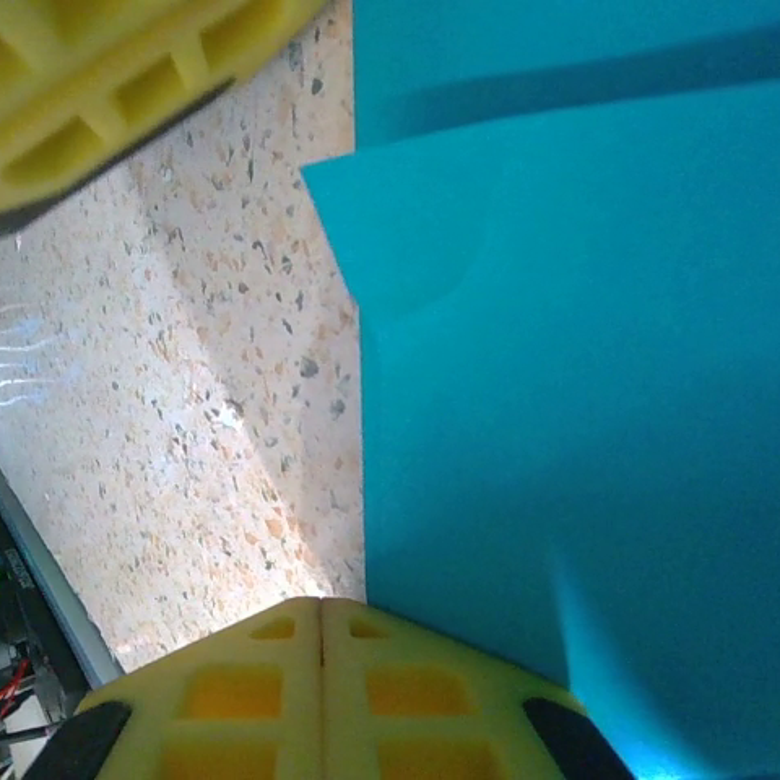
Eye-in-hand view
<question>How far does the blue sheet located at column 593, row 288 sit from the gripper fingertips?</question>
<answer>2.4 inches</answer>
